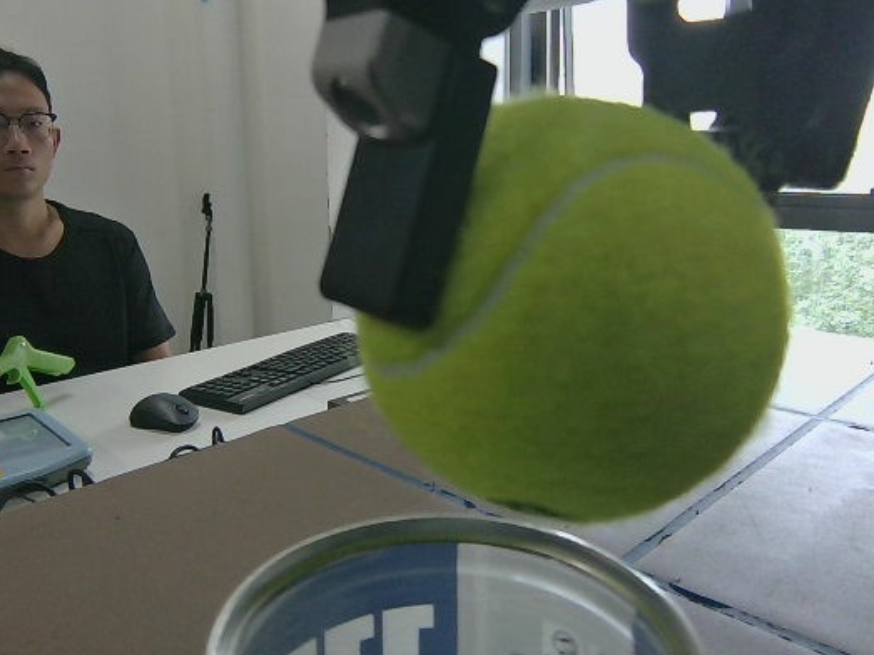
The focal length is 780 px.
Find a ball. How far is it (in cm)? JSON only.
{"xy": [599, 358], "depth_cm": 15.0}
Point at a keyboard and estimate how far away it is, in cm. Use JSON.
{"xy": [256, 385], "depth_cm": 125.1}
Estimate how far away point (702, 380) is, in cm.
15.4
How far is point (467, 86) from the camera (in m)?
0.141
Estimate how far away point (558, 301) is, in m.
0.148
